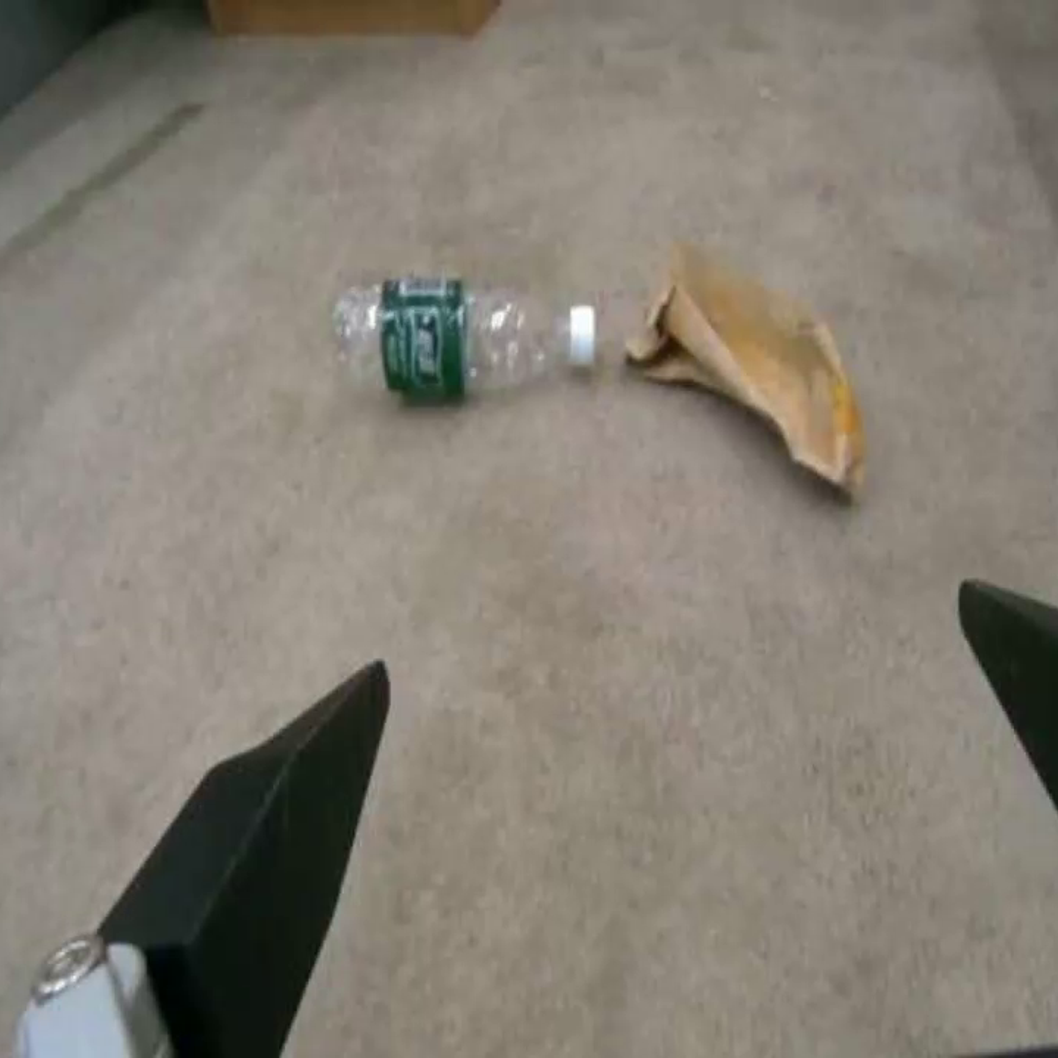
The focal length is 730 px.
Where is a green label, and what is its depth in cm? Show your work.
Position in the image: (422, 310)
Edge pixels: (382, 340), (463, 340)
Apparent size = 463 - 382 = 81 px
Physical size ≈ 5.1 cm
Depth = focal length × physical size / apparent size = 730 × 5.1 / 81 = 46.0 cm
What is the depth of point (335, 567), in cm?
42.0
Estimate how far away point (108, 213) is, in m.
0.706
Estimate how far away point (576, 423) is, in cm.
48.5
